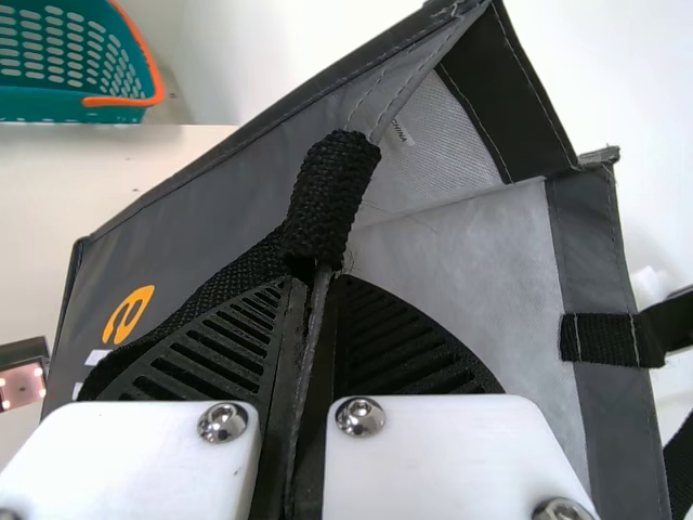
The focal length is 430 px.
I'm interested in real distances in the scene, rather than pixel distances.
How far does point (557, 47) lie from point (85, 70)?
782 millimetres

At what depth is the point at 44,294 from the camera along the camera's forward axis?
1.608 ft

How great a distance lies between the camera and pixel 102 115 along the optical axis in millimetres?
631

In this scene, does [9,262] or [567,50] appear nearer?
[567,50]

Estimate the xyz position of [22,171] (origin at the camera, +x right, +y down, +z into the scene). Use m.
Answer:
(-0.422, -0.114, 0.546)

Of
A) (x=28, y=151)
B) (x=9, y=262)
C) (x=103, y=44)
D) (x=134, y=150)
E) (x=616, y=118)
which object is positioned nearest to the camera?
(x=616, y=118)

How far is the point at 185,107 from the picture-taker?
2.997 feet

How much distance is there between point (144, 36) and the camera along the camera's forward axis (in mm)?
835

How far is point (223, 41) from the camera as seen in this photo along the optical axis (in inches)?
30.04

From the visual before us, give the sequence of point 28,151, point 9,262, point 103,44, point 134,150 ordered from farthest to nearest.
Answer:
1. point 103,44
2. point 134,150
3. point 28,151
4. point 9,262

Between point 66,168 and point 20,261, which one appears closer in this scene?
point 20,261

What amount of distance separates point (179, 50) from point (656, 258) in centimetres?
91.9

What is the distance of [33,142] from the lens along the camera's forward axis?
0.572 meters

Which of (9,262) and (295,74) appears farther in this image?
(295,74)

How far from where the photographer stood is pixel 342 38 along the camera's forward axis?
558mm

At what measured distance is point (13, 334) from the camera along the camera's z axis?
1.501 feet

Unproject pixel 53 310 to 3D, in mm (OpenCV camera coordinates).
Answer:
(-339, 59, 486)

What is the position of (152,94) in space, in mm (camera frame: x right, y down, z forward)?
(-317, -267, 685)

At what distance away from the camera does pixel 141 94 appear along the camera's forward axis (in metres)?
0.715

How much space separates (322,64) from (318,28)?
0.046 metres

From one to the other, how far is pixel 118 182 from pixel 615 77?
2.031ft

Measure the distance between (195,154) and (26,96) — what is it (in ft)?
0.761

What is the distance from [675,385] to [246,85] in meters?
0.721
